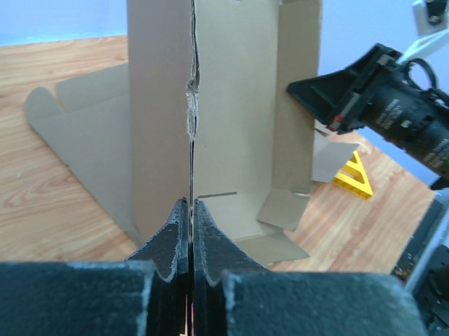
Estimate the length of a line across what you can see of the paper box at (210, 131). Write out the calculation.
True size ≈ 38.6 cm
Edges: (37, 131), (315, 131)
Apparent size = 315 - 37 = 278 px
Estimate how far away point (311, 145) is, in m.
0.385
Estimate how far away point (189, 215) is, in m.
0.121
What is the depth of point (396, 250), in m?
0.494
